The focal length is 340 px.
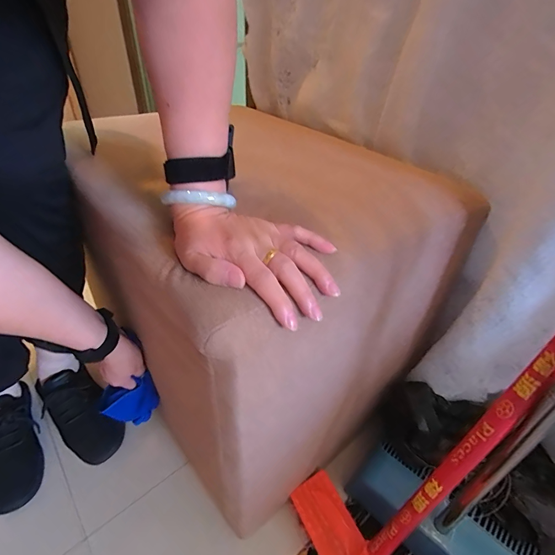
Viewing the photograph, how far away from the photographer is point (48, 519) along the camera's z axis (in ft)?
1.62

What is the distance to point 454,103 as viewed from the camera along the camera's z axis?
448mm

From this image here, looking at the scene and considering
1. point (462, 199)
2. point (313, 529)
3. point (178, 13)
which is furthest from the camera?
point (313, 529)

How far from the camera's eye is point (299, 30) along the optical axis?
1.881 ft

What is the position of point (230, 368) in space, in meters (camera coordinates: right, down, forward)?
(-0.035, 0.067, 0.251)

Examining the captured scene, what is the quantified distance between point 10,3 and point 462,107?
1.682ft

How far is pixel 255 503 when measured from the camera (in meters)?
0.42

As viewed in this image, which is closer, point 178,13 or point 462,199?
point 178,13

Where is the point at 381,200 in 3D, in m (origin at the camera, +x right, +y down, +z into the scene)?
(0.110, -0.082, 0.367)

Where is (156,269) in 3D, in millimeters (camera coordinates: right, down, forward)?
(-105, -7, 293)

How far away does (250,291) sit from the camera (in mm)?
263

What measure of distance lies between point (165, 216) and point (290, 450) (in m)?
0.30

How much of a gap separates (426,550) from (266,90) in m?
0.80

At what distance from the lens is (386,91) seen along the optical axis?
19.52 inches

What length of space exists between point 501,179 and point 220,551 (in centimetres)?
62.3

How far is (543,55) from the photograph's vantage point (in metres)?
0.36

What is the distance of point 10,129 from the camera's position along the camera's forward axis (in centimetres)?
37.8

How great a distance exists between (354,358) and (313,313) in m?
0.14

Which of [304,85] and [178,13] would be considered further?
[304,85]

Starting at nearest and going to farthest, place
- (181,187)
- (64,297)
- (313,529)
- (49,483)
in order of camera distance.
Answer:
(181,187) < (64,297) < (313,529) < (49,483)

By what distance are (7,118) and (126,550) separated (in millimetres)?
574

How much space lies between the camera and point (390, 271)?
34.7 centimetres

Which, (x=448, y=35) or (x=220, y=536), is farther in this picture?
(x=220, y=536)
